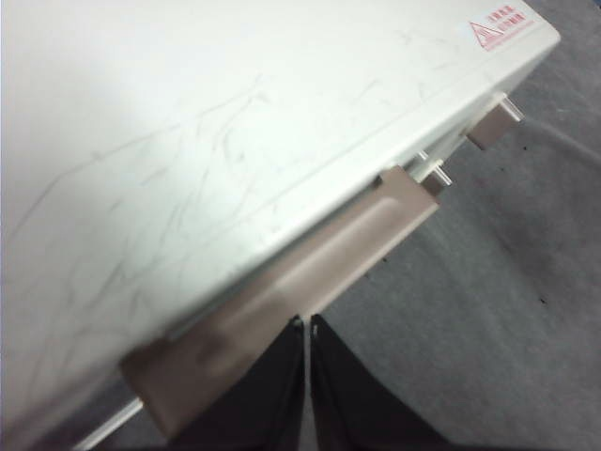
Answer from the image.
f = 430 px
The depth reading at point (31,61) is 15 cm.
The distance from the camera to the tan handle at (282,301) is 15 cm.
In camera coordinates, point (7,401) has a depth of 11 cm.
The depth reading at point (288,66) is 18 cm.
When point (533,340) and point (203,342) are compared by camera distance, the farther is point (533,340).
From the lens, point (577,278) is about 44 cm away.
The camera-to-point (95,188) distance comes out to 13 cm.
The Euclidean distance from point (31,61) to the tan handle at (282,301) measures 12 cm.
